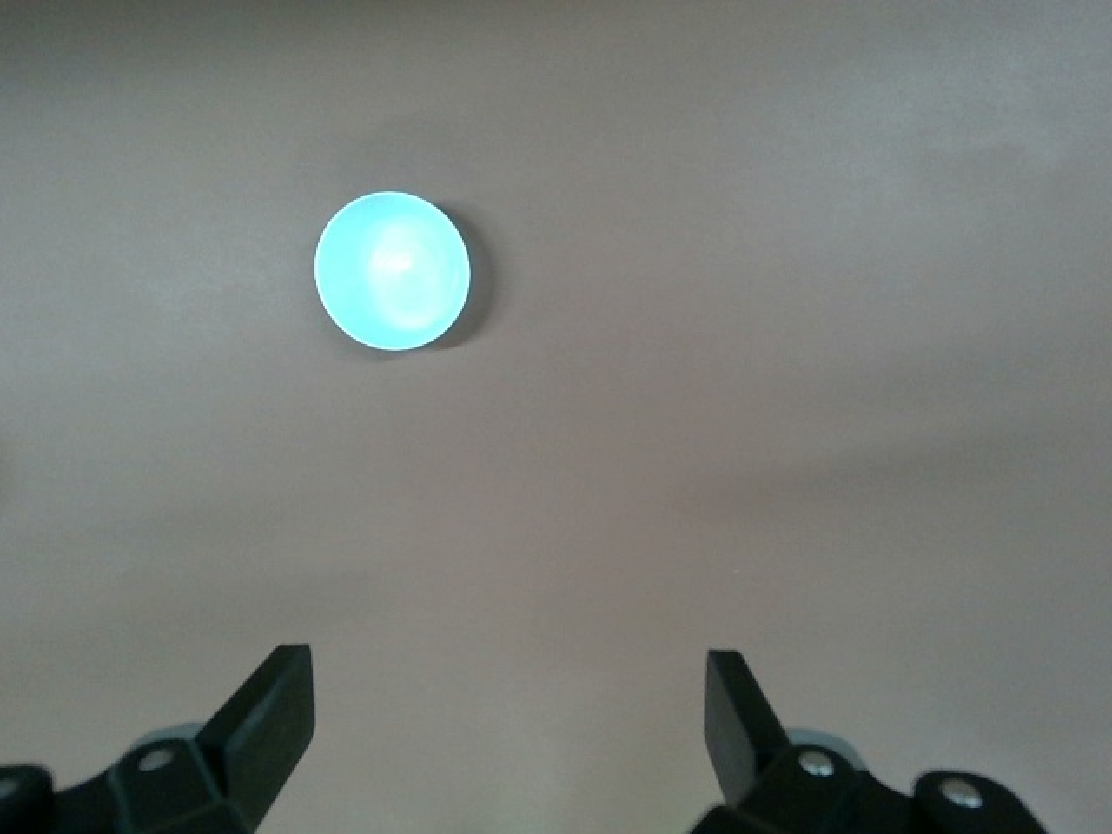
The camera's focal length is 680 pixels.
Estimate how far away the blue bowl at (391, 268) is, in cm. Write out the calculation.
Actual span ≈ 12.2 cm
Edge pixels: (392, 193), (392, 350)
Span in the image = 350 - 193 = 157 px
Distance = focal length × actual span / span in the image = 680 × 12.2 / 157 = 52.8 cm
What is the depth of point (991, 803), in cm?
9.3
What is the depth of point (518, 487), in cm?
59.0
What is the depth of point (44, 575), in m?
0.62
